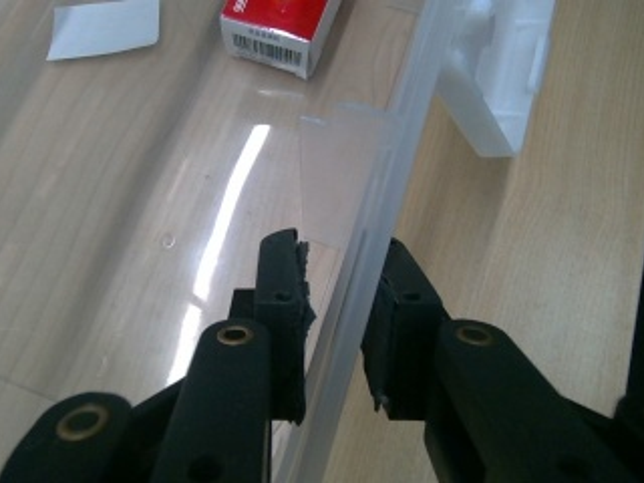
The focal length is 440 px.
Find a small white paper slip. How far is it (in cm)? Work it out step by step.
Position in the image: (99, 29)
Edges: (53, 33), (157, 24)
Size in pixels = sqrt((157 - 53)^2 + (33 - 24)^2) = 104 px
Physical size ≈ 5.0 cm
Depth = focal length * physical size / size in pixels = 440 * 5.0 / 104 = 21.2 cm
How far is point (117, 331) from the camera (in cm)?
16.8
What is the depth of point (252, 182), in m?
0.18
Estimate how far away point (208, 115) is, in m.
0.19
